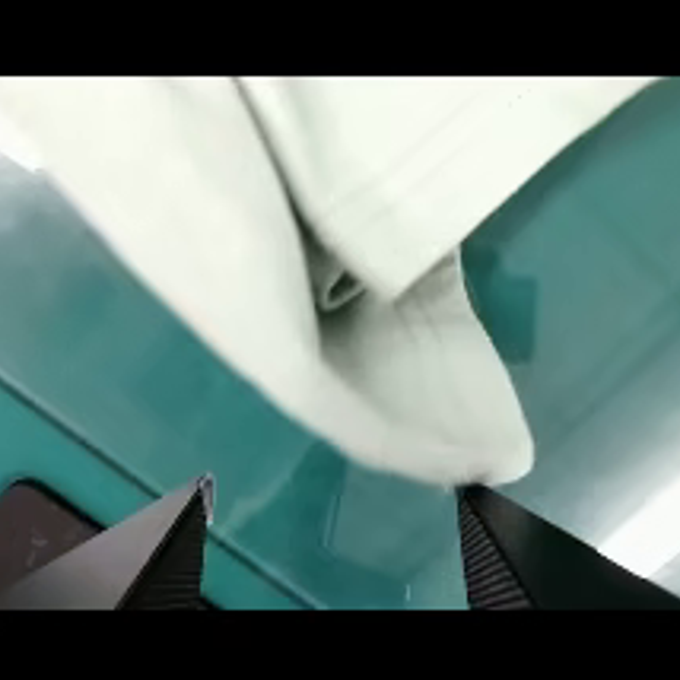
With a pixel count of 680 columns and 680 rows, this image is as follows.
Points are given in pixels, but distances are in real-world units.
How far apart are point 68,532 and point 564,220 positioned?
0.180m

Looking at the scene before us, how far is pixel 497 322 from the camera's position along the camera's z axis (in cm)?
20.2

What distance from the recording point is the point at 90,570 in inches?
4.34

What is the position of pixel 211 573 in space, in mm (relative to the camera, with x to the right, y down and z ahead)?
(-43, 79, 240)

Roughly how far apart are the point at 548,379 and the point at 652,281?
37 mm

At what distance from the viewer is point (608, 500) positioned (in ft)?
0.729

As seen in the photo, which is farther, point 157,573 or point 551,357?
point 551,357

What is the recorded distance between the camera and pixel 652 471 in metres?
0.219

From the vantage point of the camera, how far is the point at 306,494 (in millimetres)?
228

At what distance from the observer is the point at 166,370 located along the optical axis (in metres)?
0.216

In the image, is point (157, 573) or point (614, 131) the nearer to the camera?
point (157, 573)

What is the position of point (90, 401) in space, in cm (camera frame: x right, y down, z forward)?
(-7.7, 1.9, 22.0)

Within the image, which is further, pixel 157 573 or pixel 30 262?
pixel 30 262

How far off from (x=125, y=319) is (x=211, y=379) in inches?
1.21

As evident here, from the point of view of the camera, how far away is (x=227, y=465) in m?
0.226

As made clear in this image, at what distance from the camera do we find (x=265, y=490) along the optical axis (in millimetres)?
228

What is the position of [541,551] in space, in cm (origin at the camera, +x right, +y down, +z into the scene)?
(3.6, 3.8, 13.0)

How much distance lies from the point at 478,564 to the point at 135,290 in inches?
4.70

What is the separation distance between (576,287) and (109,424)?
14.2 centimetres

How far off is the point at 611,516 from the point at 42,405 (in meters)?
0.178

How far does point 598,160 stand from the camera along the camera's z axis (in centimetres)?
18.6
